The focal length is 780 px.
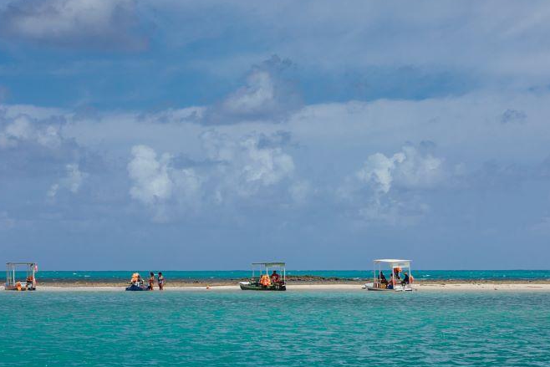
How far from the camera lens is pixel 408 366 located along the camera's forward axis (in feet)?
89.4

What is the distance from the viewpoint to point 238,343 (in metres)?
35.8

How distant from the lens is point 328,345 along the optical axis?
3440cm

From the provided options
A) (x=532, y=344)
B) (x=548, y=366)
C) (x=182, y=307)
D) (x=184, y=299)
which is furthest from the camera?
(x=184, y=299)

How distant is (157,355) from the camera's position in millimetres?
31169

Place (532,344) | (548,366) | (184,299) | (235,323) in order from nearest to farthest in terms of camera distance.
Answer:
(548,366) < (532,344) < (235,323) < (184,299)

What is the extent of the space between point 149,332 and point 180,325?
4395 millimetres

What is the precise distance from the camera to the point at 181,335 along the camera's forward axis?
39617 mm

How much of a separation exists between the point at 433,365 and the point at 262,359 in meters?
6.49

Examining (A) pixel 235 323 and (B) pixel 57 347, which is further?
(A) pixel 235 323

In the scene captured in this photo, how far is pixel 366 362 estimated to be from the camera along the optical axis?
28.6 meters

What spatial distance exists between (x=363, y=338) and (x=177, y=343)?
29.6 ft

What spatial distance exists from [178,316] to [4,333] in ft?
48.9

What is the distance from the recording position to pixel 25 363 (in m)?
28.8

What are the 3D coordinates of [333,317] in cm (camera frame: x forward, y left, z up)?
(5201, -398, -904)

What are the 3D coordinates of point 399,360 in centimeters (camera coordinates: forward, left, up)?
(2890, -471, -668)

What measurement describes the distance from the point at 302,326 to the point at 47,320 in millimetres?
17110

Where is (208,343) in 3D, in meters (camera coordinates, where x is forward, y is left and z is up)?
(35.84, 3.06, -7.40)

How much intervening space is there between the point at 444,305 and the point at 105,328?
31307 millimetres

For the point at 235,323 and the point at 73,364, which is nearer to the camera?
the point at 73,364

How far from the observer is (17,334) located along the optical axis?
4018 centimetres

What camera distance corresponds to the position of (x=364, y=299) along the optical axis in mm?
73735
